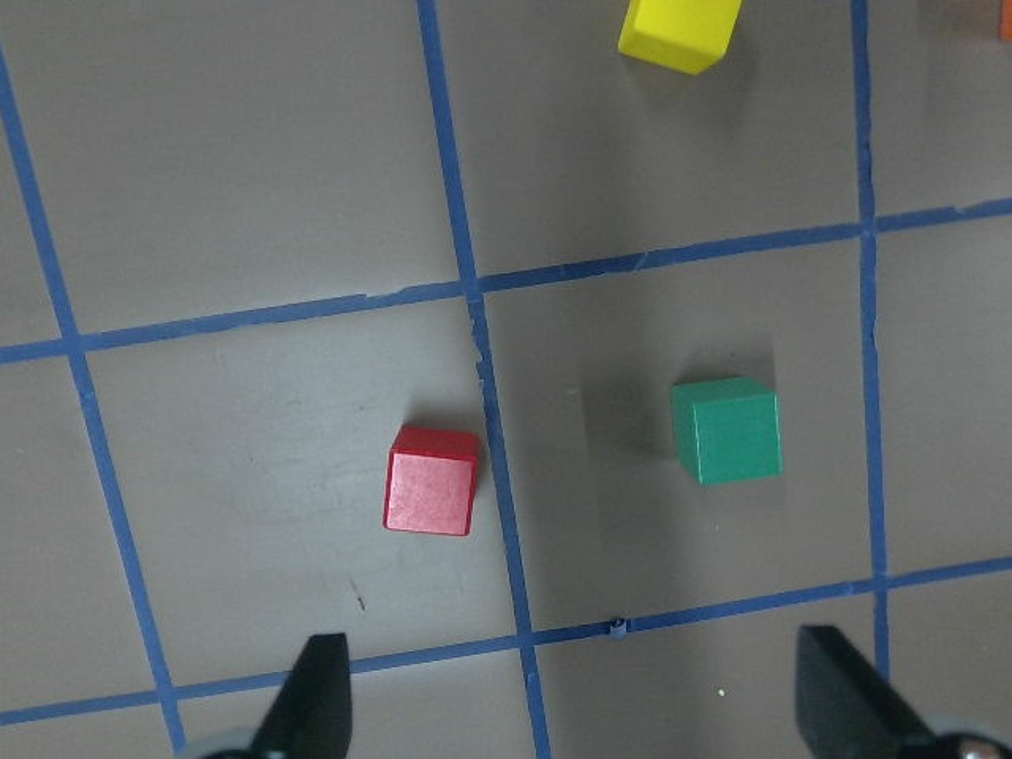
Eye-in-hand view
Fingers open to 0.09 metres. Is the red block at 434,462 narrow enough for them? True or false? True.
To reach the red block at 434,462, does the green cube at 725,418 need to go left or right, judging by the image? left
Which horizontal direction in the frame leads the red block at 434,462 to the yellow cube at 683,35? right
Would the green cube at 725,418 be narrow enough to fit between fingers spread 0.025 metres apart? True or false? False.
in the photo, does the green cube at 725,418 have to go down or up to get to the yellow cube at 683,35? up
